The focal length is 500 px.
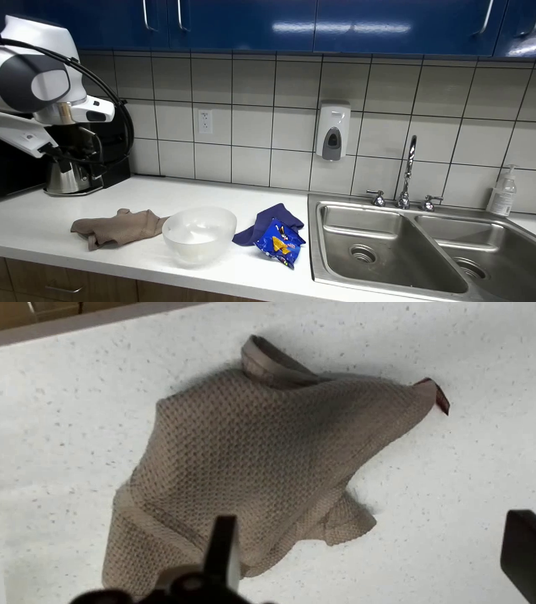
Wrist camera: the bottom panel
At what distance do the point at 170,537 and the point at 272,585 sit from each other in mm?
143

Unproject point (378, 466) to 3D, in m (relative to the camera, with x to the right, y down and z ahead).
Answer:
(0.095, 0.012, 0.420)

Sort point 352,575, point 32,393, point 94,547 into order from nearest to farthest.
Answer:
point 32,393 < point 94,547 < point 352,575

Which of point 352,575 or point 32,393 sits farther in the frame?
point 352,575

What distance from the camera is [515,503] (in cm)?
49.8

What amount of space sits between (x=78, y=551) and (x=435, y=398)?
0.979ft

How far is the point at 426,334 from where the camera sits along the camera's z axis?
363 millimetres

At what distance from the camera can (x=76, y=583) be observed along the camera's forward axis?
15.56 inches

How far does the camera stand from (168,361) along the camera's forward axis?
1.067ft

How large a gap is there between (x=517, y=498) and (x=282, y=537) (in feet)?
0.845

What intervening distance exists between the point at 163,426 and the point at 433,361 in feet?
0.677

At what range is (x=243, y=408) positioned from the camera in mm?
317

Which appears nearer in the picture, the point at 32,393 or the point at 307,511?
the point at 32,393

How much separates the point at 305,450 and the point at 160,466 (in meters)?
0.100

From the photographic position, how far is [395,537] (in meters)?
0.472

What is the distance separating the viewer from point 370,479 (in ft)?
1.395

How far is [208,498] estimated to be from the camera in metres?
0.344

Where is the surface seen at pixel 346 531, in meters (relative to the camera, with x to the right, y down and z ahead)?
(0.069, 0.068, 0.423)

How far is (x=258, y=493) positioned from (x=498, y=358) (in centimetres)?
21.8

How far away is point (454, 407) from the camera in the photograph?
1.341 ft

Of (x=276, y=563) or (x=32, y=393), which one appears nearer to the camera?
(x=32, y=393)

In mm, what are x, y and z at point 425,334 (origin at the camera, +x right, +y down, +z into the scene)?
(114, -86, 363)

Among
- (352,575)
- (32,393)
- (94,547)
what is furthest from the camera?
(352,575)
